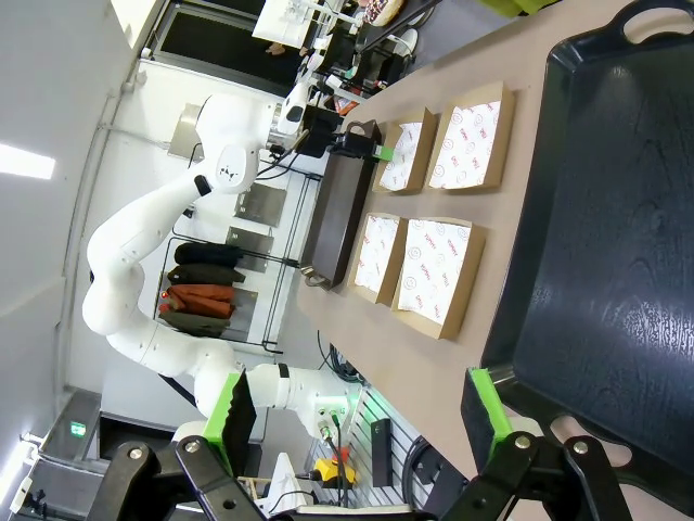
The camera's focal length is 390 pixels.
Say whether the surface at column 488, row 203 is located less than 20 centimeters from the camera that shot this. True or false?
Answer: false
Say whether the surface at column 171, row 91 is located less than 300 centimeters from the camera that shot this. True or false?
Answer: false
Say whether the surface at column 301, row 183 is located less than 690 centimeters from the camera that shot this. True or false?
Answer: true
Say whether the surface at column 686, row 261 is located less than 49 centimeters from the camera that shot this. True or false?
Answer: true
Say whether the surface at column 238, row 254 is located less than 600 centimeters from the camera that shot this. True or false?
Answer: true
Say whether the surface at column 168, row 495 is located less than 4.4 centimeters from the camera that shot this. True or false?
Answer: false
